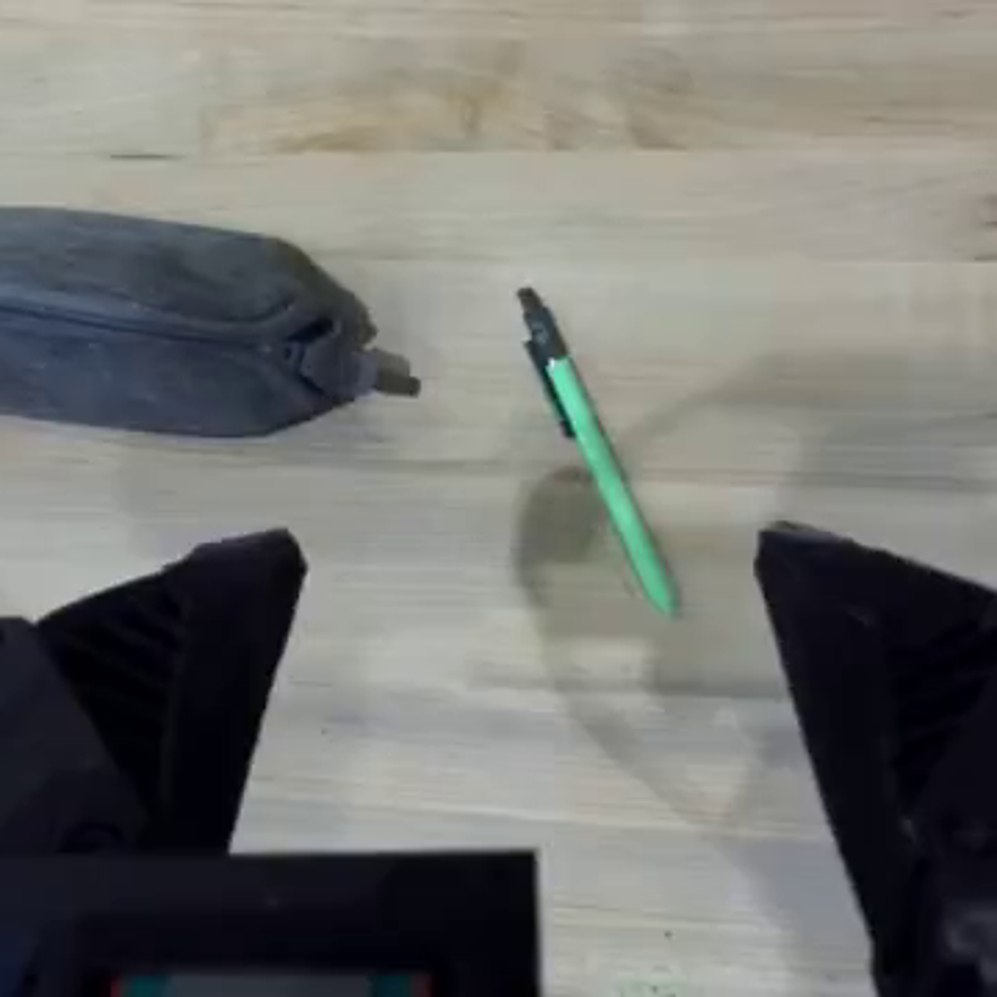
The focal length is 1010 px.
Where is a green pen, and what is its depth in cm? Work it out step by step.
Position in the image: (549, 355)
Endpoints: (521, 292), (670, 617)
Span in the image = sqrt((670 - 521)**2 + (617 - 292)**2) = 358 px
Physical span ~ 14.8 cm
Depth = focal length * physical span / span in the image = 1010 * 14.8 / 358 = 41.8 cm
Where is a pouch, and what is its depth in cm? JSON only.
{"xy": [70, 317], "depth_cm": 36.8}
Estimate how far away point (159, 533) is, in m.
0.451
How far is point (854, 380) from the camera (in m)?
0.407
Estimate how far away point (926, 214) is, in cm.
40.1
